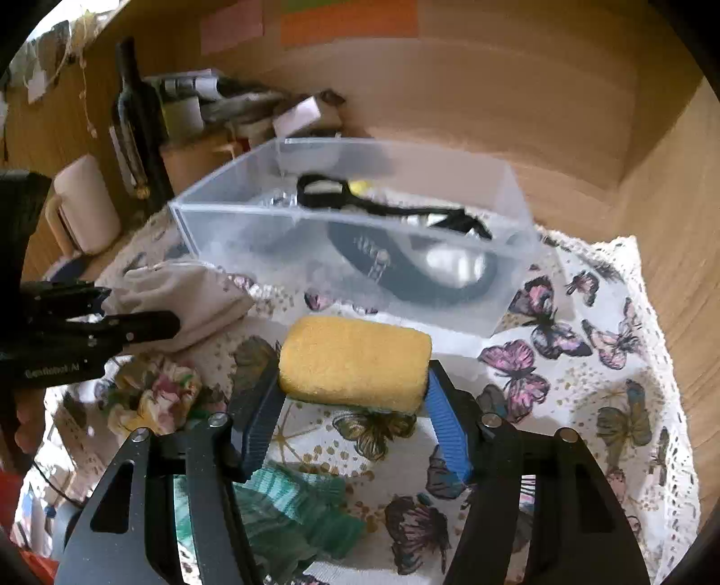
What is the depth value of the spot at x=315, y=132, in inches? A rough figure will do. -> It's 13 in away.
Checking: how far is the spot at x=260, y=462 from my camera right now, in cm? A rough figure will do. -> The depth is 7 cm.
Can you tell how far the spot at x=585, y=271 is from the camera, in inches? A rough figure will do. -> Around 8 in.
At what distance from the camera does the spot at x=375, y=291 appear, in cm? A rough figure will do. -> I'd estimate 17 cm.
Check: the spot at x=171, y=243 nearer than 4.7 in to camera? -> no
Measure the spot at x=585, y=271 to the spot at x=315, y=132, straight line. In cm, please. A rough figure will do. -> 36 cm
